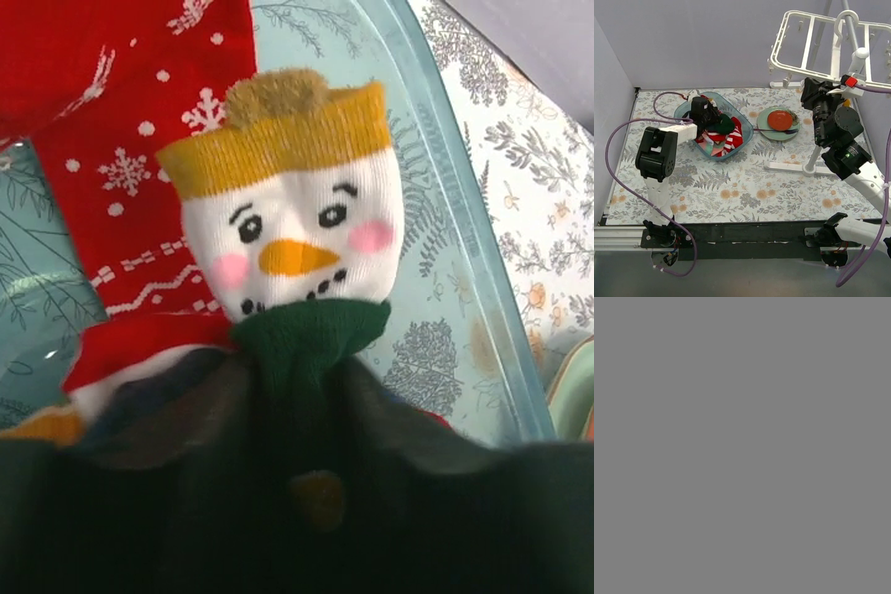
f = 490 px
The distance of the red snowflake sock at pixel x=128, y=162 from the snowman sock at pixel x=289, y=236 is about eight centimetres.
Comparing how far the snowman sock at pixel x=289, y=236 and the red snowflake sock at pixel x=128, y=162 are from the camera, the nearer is the snowman sock.
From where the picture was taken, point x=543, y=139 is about thirty-three centimetres away.
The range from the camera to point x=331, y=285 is eleven centimetres.
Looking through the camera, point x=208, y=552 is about six centimetres away.
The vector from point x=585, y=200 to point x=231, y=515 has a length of thirty-eight centimetres.
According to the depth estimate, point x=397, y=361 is twenty-five centimetres from the camera.
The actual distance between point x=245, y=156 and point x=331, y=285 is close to three centimetres.
